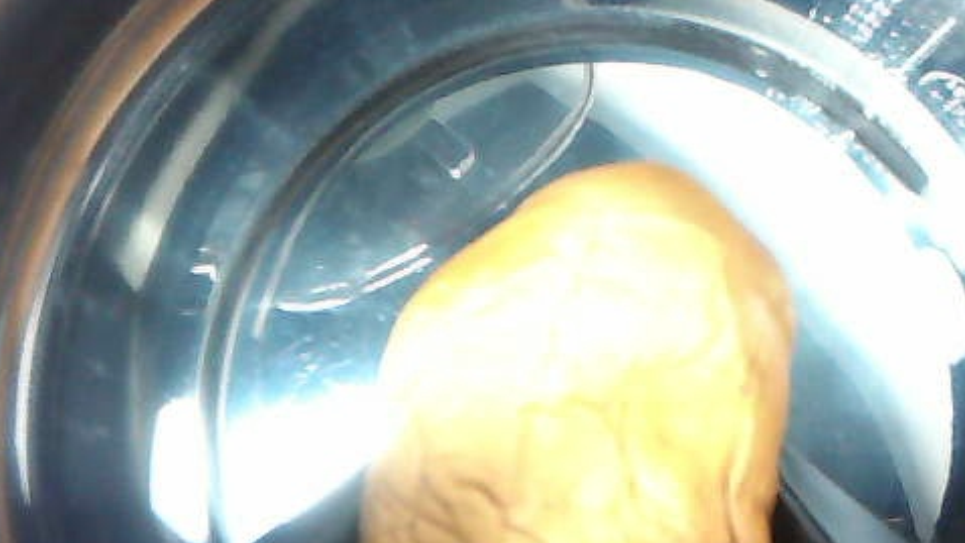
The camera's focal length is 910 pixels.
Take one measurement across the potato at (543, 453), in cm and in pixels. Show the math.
Real size ≈ 4.0 cm
Edge pixels: (393, 445), (776, 466)
Apparent size = √((776 - 393)² + (466 - 445)²) = 384 px
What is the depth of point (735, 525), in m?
0.09
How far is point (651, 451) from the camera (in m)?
0.09
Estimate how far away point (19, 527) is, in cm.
14.3
